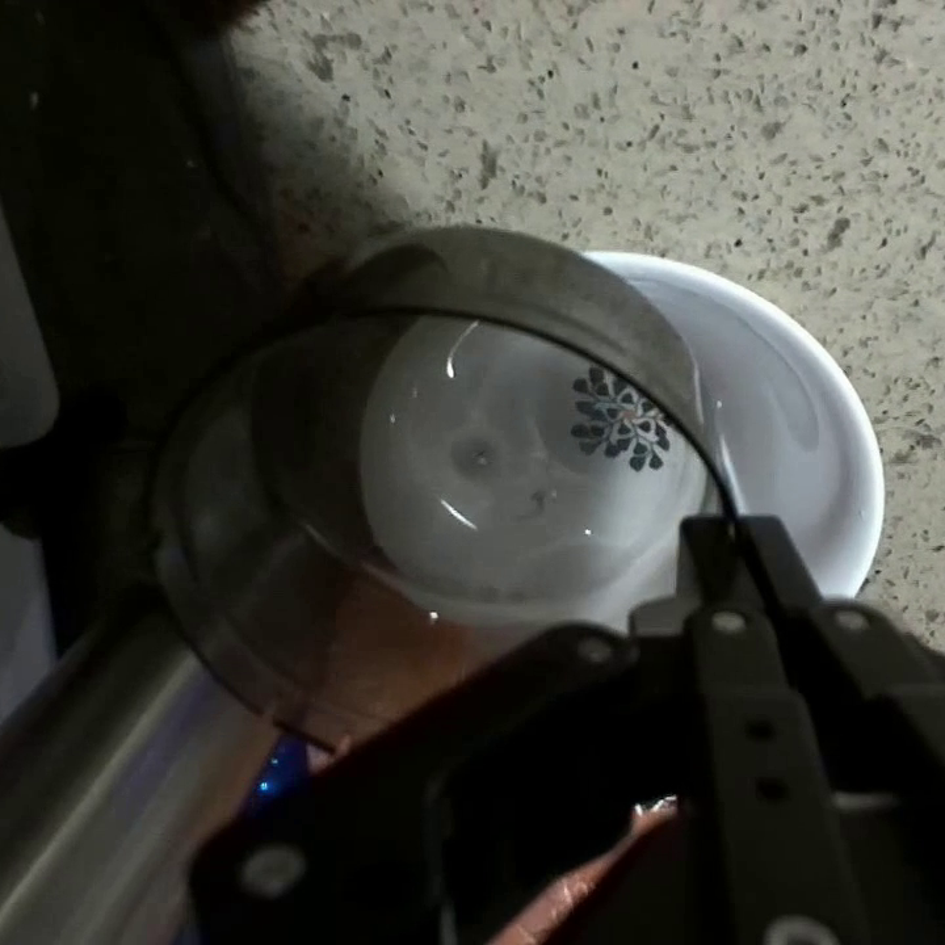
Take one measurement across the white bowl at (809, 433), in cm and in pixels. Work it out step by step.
True size ≈ 9.7 cm
Opposite edges: (685, 264), (871, 564)
Size in the image = √((871 − 685)² + (564 − 264)²) = 353 px
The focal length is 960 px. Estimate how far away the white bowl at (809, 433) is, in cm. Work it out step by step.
Depth = focal length × true size ÷ size in the image = 960 × 9.7 ÷ 353 = 26.4 cm
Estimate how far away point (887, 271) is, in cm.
29.1
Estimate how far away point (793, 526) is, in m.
0.29
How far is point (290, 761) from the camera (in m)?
0.34
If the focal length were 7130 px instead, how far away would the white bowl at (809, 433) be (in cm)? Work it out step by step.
Depth = focal length × true size ÷ size in the image = 7130 × 9.7 ÷ 353 = 195.9 cm
